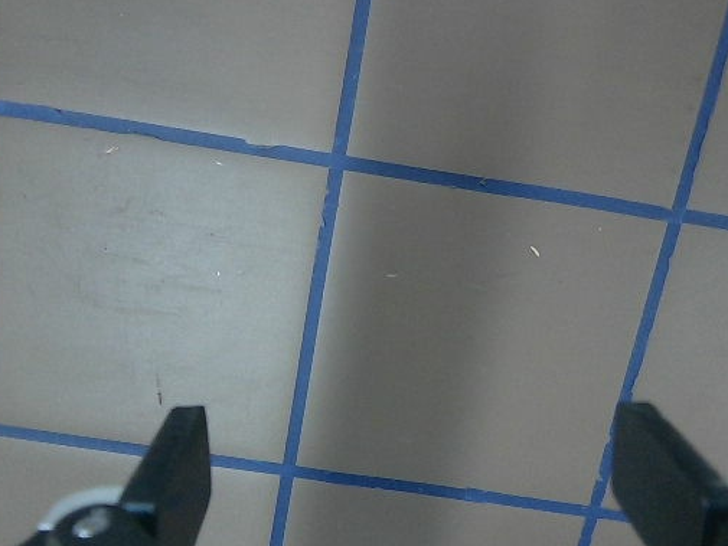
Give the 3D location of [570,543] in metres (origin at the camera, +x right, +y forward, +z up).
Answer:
(0.162, 0.537, -0.214)

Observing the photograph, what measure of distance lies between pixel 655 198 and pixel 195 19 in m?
0.332

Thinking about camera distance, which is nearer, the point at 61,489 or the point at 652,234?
the point at 652,234

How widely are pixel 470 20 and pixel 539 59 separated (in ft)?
0.173

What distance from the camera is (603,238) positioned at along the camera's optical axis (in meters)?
0.474

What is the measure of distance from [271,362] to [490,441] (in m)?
0.175

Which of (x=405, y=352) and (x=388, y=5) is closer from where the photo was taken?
(x=388, y=5)

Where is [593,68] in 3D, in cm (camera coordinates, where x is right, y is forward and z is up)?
(15.2, 44.4, 13.6)

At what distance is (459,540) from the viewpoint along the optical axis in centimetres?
53.5

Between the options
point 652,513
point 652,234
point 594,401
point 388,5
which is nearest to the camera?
point 652,513

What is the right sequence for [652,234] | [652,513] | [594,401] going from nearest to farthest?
1. [652,513]
2. [652,234]
3. [594,401]

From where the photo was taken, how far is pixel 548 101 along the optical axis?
44.9 centimetres

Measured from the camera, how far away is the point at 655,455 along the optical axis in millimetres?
125

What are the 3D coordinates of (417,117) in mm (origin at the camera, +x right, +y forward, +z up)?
(36, 451, 105)

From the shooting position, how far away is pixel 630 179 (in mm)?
463

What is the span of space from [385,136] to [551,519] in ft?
1.060

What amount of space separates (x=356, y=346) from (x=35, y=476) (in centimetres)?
26.6

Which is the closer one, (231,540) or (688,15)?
(688,15)

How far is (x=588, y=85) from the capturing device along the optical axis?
447 millimetres

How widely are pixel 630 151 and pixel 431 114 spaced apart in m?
0.139

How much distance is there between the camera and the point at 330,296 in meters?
0.482

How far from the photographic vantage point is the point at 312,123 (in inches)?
17.73

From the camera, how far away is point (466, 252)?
0.475 m
